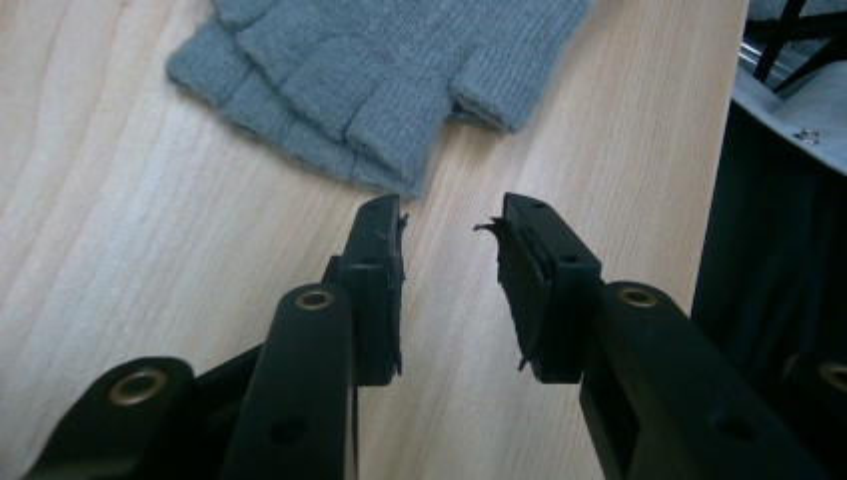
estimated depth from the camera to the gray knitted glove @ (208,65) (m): 0.14
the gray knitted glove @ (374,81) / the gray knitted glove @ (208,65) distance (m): 0.05
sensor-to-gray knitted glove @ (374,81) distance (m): 0.14
